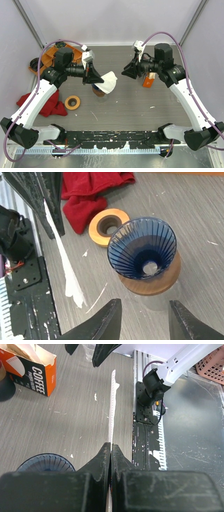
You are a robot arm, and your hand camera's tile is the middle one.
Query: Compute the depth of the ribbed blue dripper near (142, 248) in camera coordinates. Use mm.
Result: Close to 373 millimetres.
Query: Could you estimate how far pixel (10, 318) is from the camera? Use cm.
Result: Roughly 56.6 centimetres from the viewpoint.
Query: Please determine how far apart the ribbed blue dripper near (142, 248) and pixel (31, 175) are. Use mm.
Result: The distance is about 214 millimetres.
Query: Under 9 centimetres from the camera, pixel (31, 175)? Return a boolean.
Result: false
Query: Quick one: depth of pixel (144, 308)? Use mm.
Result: It's roughly 483 millimetres from the lens.
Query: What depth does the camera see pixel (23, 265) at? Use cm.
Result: Looks like 61.7 centimetres.
